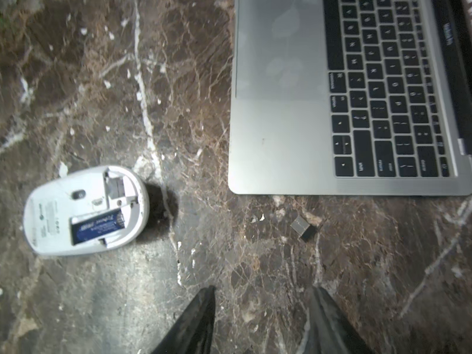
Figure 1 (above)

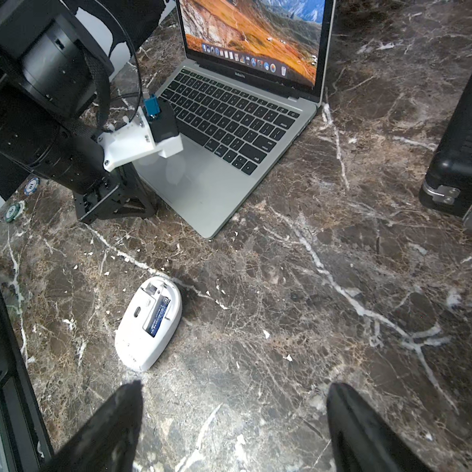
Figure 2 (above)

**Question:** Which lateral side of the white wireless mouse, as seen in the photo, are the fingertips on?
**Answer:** right

